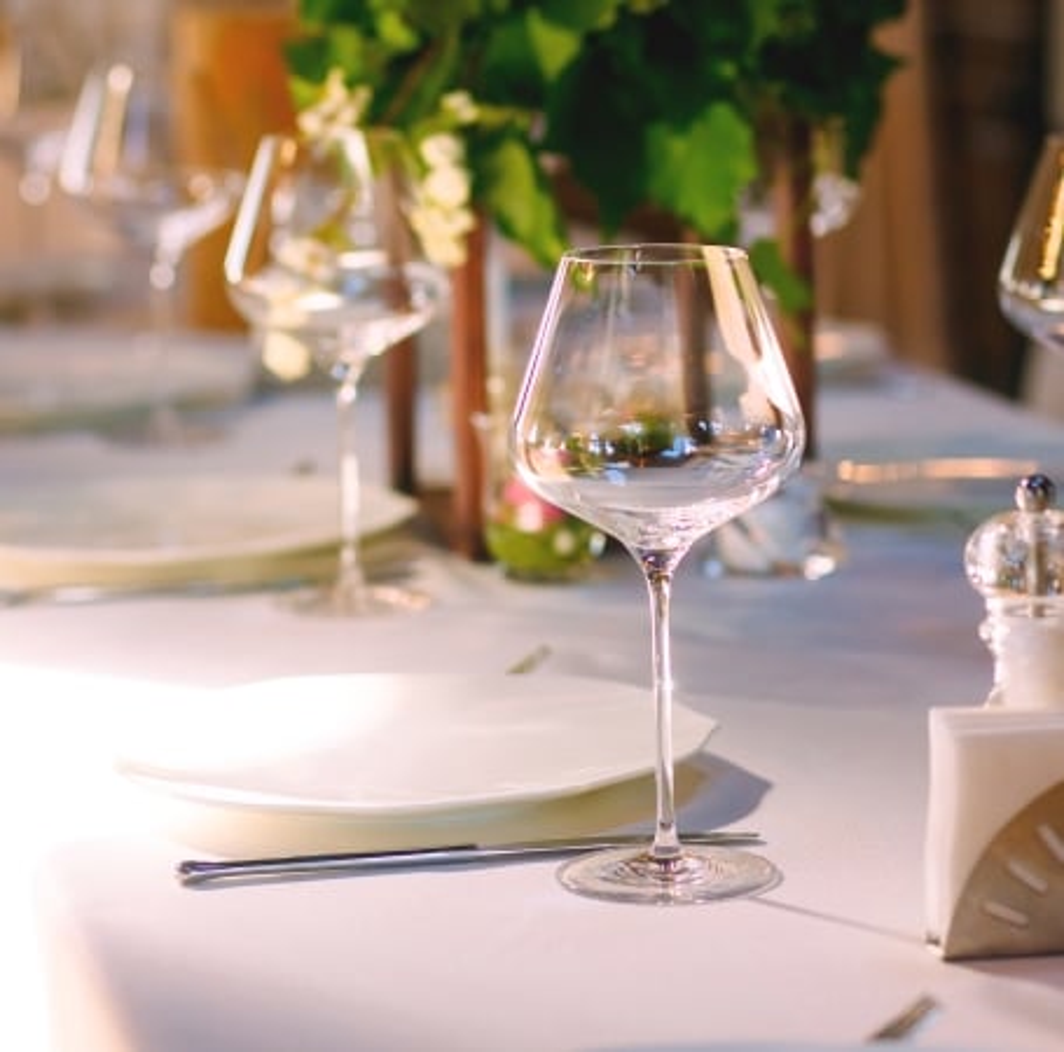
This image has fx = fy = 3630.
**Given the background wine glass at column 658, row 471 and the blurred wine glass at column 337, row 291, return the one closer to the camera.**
background wine glass

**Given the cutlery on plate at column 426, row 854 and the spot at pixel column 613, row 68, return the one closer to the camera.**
cutlery on plate at column 426, row 854

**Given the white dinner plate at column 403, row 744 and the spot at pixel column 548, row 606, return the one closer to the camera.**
white dinner plate at column 403, row 744

